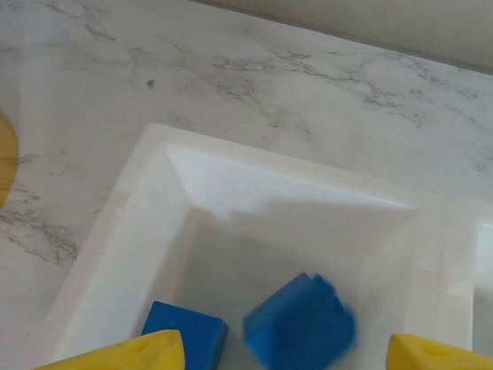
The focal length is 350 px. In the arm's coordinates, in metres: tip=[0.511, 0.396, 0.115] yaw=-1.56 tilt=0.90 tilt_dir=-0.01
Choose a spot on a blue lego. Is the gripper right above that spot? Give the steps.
Blue lego: at (204, 332)
Going straight down, the gripper lands at: (283, 361)
Error right in the image ~ -0.034 m
Error up in the image ~ 0.012 m
Image right, in the arm's axes = (cos(yaw), sin(yaw)) = (cos(-1.56), sin(-1.56)) = (0.011, -1.000)
Image up, in the arm's axes = (-sin(yaw), cos(yaw)) = (1.000, 0.011)
Move = error right * image right + error up * image up = -0.034 * (0.011, -1.000) + 0.012 * (1.000, 0.011) = (0.012, 0.034) m
Target = tip + move = (0.511, 0.396) + (0.012, 0.034) = (0.523, 0.430) m
Distance to move = sqrt(0.012**2 + 0.034**2) = 0.036 m
Lined up (within 0.02 m)? 0.036 >= 0.02, so no
